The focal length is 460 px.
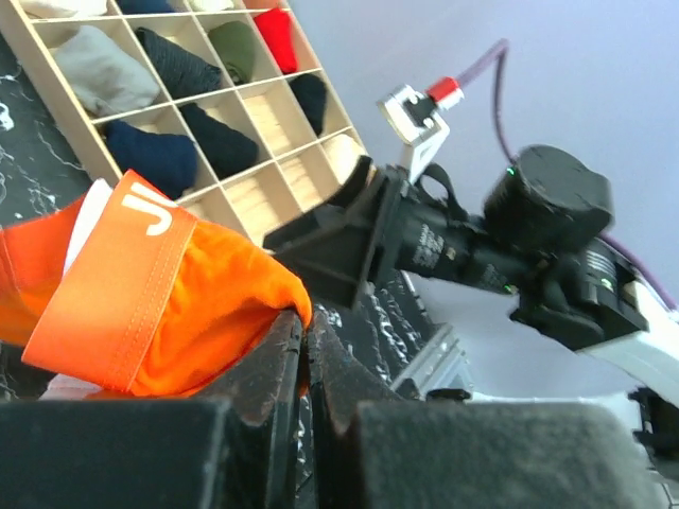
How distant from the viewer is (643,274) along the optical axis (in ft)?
1.302

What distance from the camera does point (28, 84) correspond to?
0.458m

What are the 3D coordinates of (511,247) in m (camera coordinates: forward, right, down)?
(0.342, 0.125, -0.005)

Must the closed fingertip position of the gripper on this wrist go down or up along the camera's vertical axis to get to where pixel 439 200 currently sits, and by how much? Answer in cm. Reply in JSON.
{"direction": "up", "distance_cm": 6.1}

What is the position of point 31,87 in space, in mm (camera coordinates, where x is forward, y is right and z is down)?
(459, -324, -176)

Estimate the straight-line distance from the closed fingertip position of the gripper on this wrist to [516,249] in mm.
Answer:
239

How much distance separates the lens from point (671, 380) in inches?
15.91

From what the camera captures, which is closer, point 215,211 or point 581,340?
point 581,340

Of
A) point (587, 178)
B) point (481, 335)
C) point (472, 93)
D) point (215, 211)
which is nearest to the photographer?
point (587, 178)

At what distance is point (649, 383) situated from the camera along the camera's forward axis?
416mm

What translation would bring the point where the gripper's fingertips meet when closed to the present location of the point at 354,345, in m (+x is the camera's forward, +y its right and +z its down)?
(0.570, 0.035, 0.123)

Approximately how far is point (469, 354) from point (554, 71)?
0.535 m

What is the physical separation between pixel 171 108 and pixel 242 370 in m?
0.510

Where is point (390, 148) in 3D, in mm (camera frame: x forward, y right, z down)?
(864, 94, -196)

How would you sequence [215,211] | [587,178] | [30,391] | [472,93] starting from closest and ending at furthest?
[587,178]
[30,391]
[215,211]
[472,93]

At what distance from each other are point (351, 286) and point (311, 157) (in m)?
0.426

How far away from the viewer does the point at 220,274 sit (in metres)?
0.146

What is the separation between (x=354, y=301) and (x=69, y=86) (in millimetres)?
379

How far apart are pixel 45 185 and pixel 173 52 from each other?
0.229 metres

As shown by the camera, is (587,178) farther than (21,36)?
No

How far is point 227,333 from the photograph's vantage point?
14.2 centimetres

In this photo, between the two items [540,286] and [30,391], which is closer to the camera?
[540,286]

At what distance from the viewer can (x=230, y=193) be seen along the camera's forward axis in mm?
611

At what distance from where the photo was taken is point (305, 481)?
1.870ft

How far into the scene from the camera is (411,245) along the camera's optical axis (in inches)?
13.49

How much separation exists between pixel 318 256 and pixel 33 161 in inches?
13.03

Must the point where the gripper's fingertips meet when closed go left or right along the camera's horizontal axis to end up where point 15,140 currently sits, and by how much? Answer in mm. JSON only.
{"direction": "left", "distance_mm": 311}
